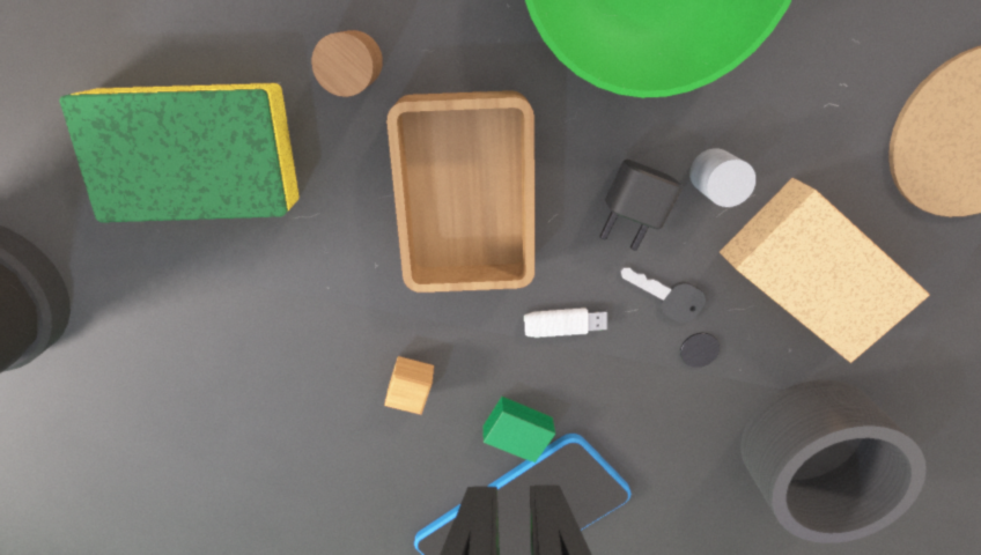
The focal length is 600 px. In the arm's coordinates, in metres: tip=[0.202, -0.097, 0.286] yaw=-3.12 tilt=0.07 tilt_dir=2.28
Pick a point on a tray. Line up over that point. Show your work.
Tray: pixel (464, 190)
Going straight down, the gripper lands at: (485, 170)
Offset right in the image ≈ -0.012 m
Offset up in the image ≈ -0.010 m
Image right, in the arm's axes = (cos(yaw), sin(yaw)) = (cos(-3.12), sin(-3.12)) = (-1.000, -0.022)
Image up, in the arm's axes = (-sin(yaw), cos(yaw)) = (0.022, -1.000)
Move = offset right · image right + offset up · image up = -0.012 · (-1.000, -0.022) + (-0.010) · (0.022, -1.000) = (0.012, 0.010) m
Target = tip + move = (0.202, -0.097) + (0.012, 0.010) = (0.214, -0.087) m
Length of the move = √(0.012² + 0.010²) = 0.016 m
Lined up before the move (within 0.02 m)? 0.016 < 0.02, so yes
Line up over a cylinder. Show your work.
Cylinder: pixel (346, 63)
Going straight down, the gripper lands at: (485, 170)
Offset right in the image ≈ -0.062 m
Offset up in the image ≈ 0.060 m
Image right, in the arm's axes = (cos(yaw), sin(yaw)) = (cos(-3.12), sin(-3.12)) = (-1.000, -0.022)
Image up, in the arm's axes = (-sin(yaw), cos(yaw)) = (0.022, -1.000)
Move = offset right · image right + offset up · image up = -0.062 · (-1.000, -0.022) + 0.060 · (0.022, -1.000) = (0.063, -0.059) m
Target = tip + move = (0.202, -0.097) + (0.063, -0.059) = (0.265, -0.156) m
Length of the move = √(0.063² + (-0.059)²) = 0.086 m
Lined up before the move (within 0.02 m)? 0.086 ≥ 0.02, so no
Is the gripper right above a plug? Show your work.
Plug: pixel (640, 198)
Going straight down, the gripper lands at: (485, 170)
Offset right in the image ≈ 0.080 m
Offset up in the image ≈ -0.012 m
Image right, in the arm's axes = (cos(yaw), sin(yaw)) = (cos(-3.12), sin(-3.12)) = (-1.000, -0.022)
Image up, in the arm's axes = (-sin(yaw), cos(yaw)) = (0.022, -1.000)
Move = offset right · image right + offset up · image up = 0.080 · (-1.000, -0.022) + (-0.012) · (0.022, -1.000) = (-0.080, 0.010) m
Target = tip + move = (0.202, -0.097) + (-0.080, 0.010) = (0.122, -0.087) m
Length of the move = √((-0.080)² + 0.010²) = 0.081 m
Lined up (within 0.02 m)? 0.081 ≥ 0.02, so no
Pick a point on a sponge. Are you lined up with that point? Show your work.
Sponge: pixel (183, 152)
Going straight down, the gripper lands at: (485, 170)
Offset right in the image ≈ -0.148 m
Offset up in the image ≈ 0.022 m
Image right, in the arm's axes = (cos(yaw), sin(yaw)) = (cos(-3.12), sin(-3.12)) = (-1.000, -0.022)
Image up, in the arm's axes = (-sin(yaw), cos(yaw)) = (0.022, -1.000)
Move = offset right · image right + offset up · image up = -0.148 · (-1.000, -0.022) + 0.022 · (0.022, -1.000) = (0.148, -0.019) m
Target = tip + move = (0.202, -0.097) + (0.148, -0.019) = (0.350, -0.116) m
Length of the move = √(0.148² + (-0.019)²) = 0.149 m
Lined up (within 0.02 m)? 0.149 ≥ 0.02, so no
